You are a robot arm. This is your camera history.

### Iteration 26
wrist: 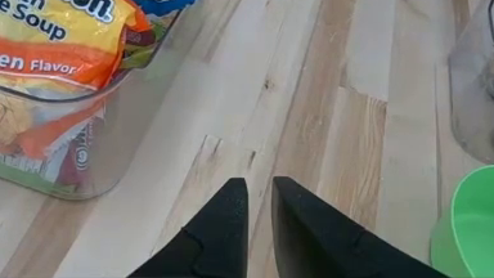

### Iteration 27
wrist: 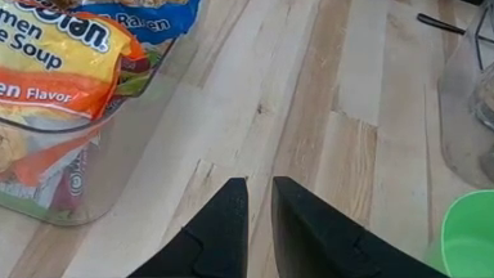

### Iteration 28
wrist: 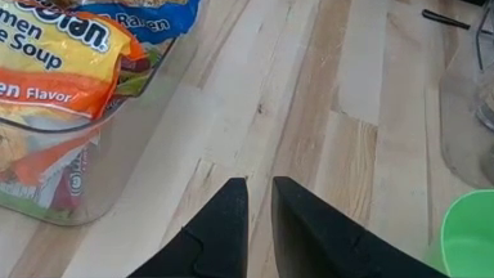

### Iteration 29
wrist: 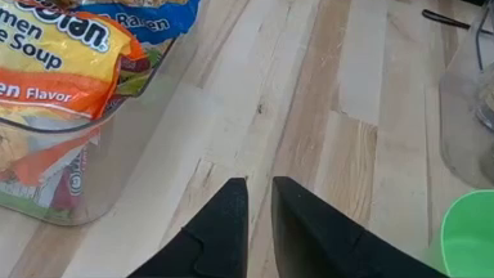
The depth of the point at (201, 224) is 77 millimeters.
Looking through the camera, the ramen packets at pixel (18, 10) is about 209 millimeters away.
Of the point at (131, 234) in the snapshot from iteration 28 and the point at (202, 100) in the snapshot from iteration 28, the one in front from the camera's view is the point at (131, 234) in the snapshot from iteration 28.
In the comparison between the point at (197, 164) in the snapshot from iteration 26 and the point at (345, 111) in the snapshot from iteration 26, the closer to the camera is the point at (197, 164) in the snapshot from iteration 26.
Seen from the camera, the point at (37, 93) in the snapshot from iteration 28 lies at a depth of 215 millimeters.
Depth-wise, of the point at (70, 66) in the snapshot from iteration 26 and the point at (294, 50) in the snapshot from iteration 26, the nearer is the point at (70, 66) in the snapshot from iteration 26.
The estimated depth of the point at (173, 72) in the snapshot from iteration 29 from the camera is 366 millimeters.
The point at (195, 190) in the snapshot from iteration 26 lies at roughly 278 millimeters from the camera.
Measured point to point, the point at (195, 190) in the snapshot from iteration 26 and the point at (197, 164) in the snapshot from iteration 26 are 22 millimeters apart.
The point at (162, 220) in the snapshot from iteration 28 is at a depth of 274 millimeters.
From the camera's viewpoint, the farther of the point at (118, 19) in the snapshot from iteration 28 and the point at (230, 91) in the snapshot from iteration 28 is the point at (230, 91) in the snapshot from iteration 28.
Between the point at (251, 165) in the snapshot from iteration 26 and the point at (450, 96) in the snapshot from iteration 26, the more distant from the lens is the point at (450, 96) in the snapshot from iteration 26.
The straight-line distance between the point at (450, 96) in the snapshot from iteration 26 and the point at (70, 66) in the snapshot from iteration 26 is 331 millimeters.
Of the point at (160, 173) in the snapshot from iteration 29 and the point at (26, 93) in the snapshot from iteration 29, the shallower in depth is the point at (26, 93) in the snapshot from iteration 29.
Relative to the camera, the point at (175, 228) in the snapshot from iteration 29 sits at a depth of 273 millimeters.
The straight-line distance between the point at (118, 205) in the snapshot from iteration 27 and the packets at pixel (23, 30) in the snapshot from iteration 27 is 124 millimeters.
